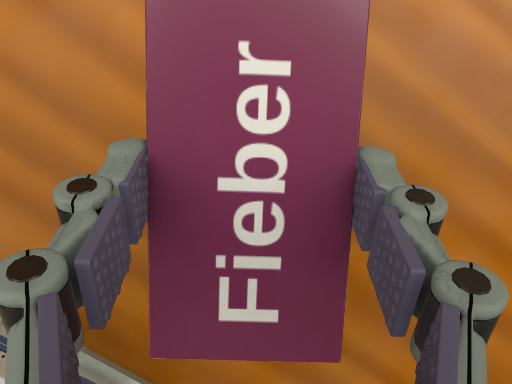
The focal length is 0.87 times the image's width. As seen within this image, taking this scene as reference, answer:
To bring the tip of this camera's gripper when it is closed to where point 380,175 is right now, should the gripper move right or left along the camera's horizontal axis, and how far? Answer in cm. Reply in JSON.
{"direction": "right", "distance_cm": 3.8}

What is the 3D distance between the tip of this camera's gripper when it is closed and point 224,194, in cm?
0.9

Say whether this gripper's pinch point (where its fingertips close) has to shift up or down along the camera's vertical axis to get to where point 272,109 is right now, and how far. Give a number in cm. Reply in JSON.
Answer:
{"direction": "up", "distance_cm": 2.6}

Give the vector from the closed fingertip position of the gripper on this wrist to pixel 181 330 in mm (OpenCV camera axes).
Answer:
(-24, 46, 11)

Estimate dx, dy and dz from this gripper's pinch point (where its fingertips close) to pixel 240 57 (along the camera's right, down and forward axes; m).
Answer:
(-0.003, -0.041, -0.006)

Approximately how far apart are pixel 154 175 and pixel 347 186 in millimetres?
61

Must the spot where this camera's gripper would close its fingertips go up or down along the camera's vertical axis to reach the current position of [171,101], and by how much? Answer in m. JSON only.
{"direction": "up", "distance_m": 0.029}

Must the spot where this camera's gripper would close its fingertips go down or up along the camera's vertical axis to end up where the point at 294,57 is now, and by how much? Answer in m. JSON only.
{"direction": "up", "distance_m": 0.041}

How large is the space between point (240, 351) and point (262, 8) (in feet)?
0.364

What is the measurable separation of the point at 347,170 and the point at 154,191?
6.1 centimetres

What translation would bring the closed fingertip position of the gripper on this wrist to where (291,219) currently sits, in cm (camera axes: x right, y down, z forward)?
(1.3, 0.8, 0.4)

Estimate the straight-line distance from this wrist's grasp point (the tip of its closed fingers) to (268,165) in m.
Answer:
0.011

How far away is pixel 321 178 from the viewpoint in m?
0.141

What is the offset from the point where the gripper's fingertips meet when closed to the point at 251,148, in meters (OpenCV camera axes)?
(0.000, -0.015, -0.001)

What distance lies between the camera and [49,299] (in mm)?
86

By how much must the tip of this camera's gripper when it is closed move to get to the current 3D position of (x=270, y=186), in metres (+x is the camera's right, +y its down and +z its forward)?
(0.006, -0.003, 0.002)

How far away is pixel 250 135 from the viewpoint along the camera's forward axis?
0.454ft

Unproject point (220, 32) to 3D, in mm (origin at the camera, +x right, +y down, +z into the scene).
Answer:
(-10, -47, 132)

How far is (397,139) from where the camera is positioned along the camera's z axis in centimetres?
24.3

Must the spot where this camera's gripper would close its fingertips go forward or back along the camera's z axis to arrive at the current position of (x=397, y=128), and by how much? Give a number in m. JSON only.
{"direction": "forward", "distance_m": 0.102}
